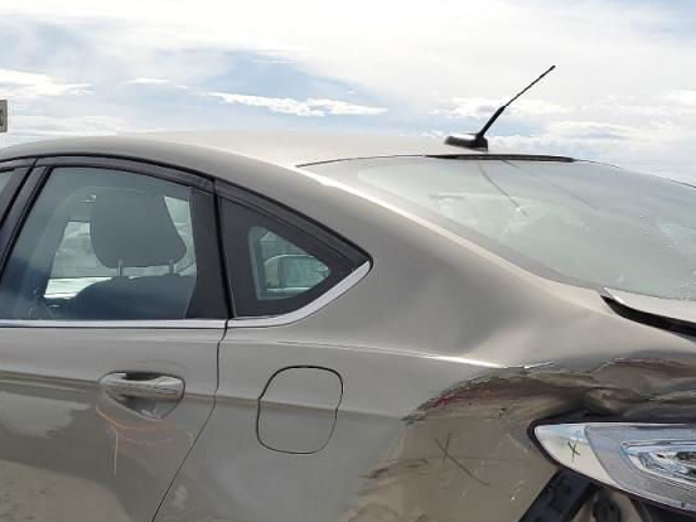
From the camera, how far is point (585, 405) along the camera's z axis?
6.83 ft

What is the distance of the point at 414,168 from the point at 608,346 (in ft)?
3.48

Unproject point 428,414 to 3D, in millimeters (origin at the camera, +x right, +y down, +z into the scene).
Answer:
(140, 268, 2209)

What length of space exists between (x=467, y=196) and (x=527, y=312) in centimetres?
68

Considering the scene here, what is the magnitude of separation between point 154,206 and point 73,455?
0.64 m

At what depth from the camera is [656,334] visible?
2.12m

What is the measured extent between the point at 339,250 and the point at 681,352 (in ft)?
2.64

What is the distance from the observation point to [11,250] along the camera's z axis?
11.4 feet

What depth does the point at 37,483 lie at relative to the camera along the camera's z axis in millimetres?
3056

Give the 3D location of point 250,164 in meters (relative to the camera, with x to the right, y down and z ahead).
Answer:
(-0.22, -0.21, 2.92)

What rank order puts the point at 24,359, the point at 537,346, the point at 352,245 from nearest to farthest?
1. the point at 537,346
2. the point at 352,245
3. the point at 24,359

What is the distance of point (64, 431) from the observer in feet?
9.74

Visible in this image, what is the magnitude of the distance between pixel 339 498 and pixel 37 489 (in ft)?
3.42

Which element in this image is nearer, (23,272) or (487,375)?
(487,375)

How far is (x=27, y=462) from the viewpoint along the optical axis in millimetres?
3088

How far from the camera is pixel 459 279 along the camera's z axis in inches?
93.4

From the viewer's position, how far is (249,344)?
2630mm

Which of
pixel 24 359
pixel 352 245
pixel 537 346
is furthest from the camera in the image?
pixel 24 359

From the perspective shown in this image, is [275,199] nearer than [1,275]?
Yes

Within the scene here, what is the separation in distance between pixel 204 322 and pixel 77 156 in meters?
0.83

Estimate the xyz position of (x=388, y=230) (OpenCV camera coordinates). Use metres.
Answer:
(0.08, -0.06, 2.57)

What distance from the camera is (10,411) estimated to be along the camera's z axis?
3.15 m

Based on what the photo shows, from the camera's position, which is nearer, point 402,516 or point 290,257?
point 402,516
